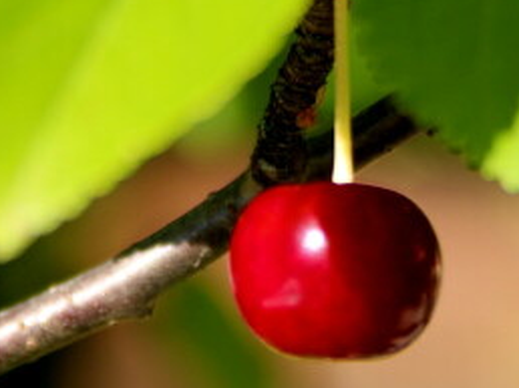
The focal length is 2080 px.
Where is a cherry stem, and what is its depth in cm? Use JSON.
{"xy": [342, 69], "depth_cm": 20.2}
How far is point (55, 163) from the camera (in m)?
0.142
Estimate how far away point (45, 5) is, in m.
0.148
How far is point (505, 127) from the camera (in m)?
0.179
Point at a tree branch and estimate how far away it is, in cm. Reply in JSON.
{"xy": [296, 97], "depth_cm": 22.9}
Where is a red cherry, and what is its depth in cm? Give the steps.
Pixel: (334, 270)
Edge pixels: (230, 258), (437, 280)
Apparent size = √((437 − 230)² + (280 − 258)²) = 208 px
Real size ≈ 1.9 cm
Distance = focal length × real size ÷ apparent size = 2080 × 1.9 ÷ 208 = 19.0 cm
